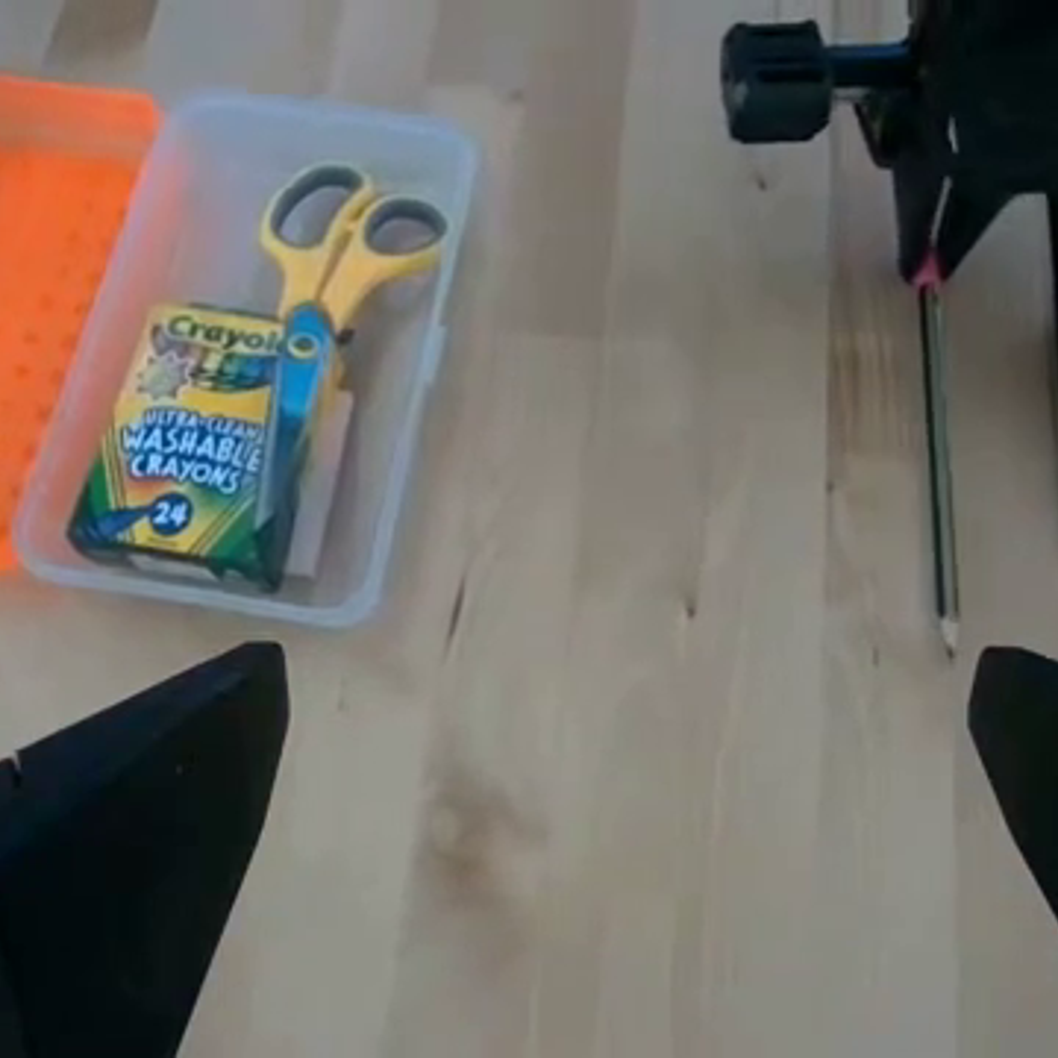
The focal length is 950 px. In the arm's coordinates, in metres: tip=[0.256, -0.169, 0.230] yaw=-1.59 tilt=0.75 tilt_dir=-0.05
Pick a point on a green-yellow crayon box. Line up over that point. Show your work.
Green-yellow crayon box: at (171, 495)
Where the gripper would land: (550, 862)
Gap right in the image ~ -0.134 m
Gap up in the image ~ 0.119 m
Image right, in the arm's axes = (cos(yaw), sin(yaw)) = (cos(-1.59), sin(-1.59)) = (-0.019, -1.000)
Image up, in the arm's axes = (-sin(yaw), cos(yaw)) = (1.000, -0.019)
Move = gap right * image right + gap up * image up = -0.134 * (-0.019, -1.000) + 0.119 * (1.000, -0.019) = (0.122, 0.132) m
New position = tip + move = (0.256, -0.169) + (0.122, 0.132) = (0.378, -0.037) m
Distance to move = sqrt(0.122**2 + 0.132**2) = 0.180 m
Lined up to begin with (within 0.02 m)? 0.180 >= 0.02, so no
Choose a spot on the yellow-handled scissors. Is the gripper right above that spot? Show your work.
Yellow-handled scissors: at (336, 265)
Where the gripper would land: (550, 862)
Gap right in the image ~ -0.085 m
Gap up in the image ~ 0.221 m
Image right, in the arm's axes = (cos(yaw), sin(yaw)) = (cos(-1.59), sin(-1.59)) = (-0.019, -1.000)
Image up, in the arm's axes = (-sin(yaw), cos(yaw)) = (1.000, -0.019)
Move = gap right * image right + gap up * image up = -0.085 * (-0.019, -1.000) + 0.221 * (1.000, -0.019) = (0.223, 0.081) m
New position = tip + move = (0.256, -0.169) + (0.223, 0.081) = (0.479, -0.088) m
Distance to move = sqrt(0.223**2 + 0.081**2) = 0.237 m
Lined up (within 0.02 m)? 0.237 >= 0.02, so no
